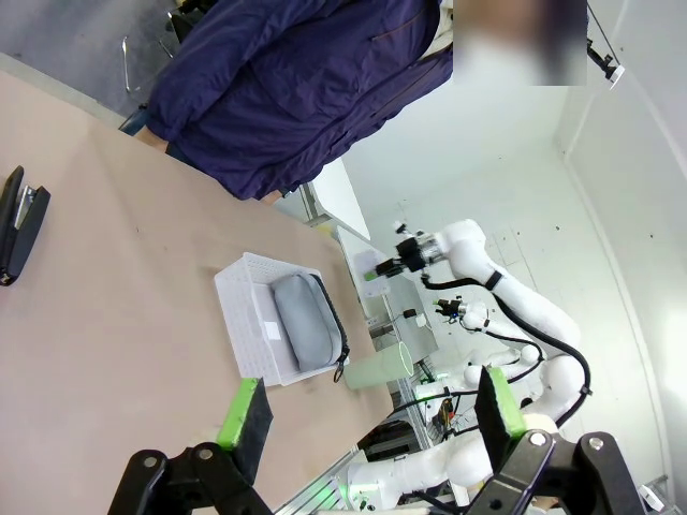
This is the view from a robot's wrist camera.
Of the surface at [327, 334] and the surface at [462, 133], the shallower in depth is the surface at [327, 334].
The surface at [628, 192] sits 2.1 meters from the camera.
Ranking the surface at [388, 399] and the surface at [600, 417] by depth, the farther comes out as the surface at [600, 417].
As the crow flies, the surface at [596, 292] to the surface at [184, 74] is 3.4 meters.
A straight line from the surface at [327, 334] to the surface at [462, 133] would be 2.6 meters long.
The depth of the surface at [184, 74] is 0.5 meters.
